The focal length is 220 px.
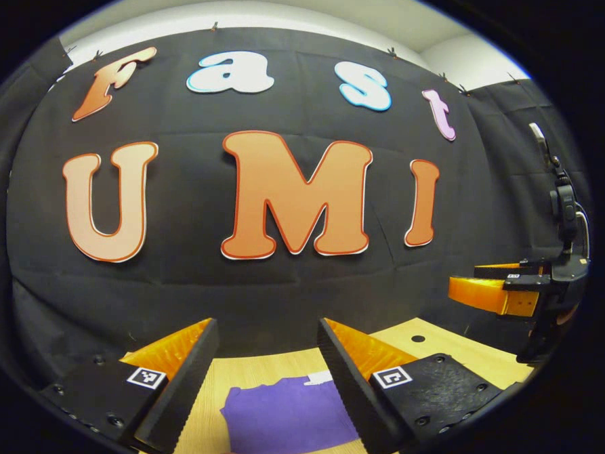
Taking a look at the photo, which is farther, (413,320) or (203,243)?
(413,320)

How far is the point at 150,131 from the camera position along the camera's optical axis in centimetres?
35.2

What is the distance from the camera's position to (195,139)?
1.308ft

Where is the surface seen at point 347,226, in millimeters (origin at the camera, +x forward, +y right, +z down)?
(554, 118, -1)

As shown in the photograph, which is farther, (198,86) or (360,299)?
(360,299)

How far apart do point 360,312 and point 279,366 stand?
0.329 metres

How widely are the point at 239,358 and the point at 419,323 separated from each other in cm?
75.1

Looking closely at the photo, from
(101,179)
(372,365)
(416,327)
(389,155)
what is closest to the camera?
(372,365)

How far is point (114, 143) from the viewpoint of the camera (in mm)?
322

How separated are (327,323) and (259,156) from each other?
41.7 cm

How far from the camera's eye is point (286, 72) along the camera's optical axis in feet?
1.427

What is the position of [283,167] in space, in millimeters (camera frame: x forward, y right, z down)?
(471, -39, -154)

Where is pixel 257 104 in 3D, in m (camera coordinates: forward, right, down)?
(0.430, -0.093, -0.333)

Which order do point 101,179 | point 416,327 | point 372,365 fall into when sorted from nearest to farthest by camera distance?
point 372,365, point 101,179, point 416,327

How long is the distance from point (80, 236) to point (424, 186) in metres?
1.012

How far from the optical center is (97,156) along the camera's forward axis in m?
0.307

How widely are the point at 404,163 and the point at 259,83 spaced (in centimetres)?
48.8

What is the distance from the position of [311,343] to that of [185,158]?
0.721m

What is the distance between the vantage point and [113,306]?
1.243ft

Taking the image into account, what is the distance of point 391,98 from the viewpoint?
0.563 meters

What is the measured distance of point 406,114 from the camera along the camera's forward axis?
589mm

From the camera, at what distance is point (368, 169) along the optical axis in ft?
1.832

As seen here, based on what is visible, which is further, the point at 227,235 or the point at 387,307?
the point at 387,307
